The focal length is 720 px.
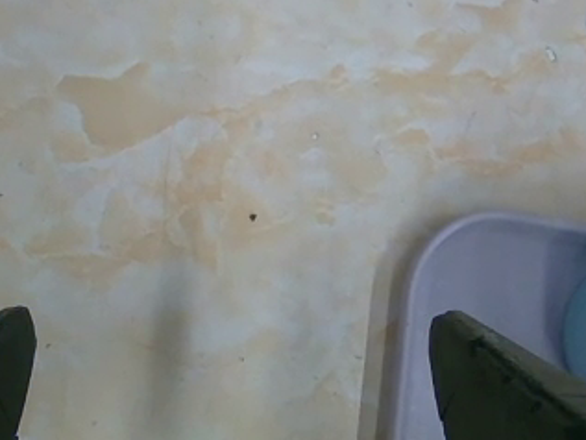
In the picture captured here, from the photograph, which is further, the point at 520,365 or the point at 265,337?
the point at 265,337

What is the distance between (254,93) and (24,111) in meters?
0.08

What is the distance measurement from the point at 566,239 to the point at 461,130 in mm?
54

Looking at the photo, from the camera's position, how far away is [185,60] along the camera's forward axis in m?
0.25

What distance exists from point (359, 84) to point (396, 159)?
3.0cm

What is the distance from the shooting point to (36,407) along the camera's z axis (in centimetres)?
21.8

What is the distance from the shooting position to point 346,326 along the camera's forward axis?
9.79 inches

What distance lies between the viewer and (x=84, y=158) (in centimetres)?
23.5

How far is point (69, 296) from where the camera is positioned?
0.742 feet

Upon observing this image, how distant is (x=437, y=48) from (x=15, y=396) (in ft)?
0.66

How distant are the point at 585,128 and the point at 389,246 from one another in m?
0.09

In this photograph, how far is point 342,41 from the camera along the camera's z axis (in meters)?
0.27

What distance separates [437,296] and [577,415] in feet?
0.54

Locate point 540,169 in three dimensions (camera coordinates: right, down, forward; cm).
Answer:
(9.2, -1.9, 27.8)

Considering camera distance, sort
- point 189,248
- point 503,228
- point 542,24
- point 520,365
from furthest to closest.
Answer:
point 542,24
point 503,228
point 189,248
point 520,365

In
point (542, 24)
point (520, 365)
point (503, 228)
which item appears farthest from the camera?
point (542, 24)

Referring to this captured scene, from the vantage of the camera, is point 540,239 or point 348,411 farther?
point 540,239

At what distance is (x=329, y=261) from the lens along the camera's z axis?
251 mm

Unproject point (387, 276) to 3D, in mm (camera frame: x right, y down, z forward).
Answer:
(32, 20, 255)

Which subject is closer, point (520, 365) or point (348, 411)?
point (520, 365)

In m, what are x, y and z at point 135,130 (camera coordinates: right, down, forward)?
(-0.053, -0.030, 0.241)

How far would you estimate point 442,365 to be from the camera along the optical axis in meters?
0.14

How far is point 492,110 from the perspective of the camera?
277mm
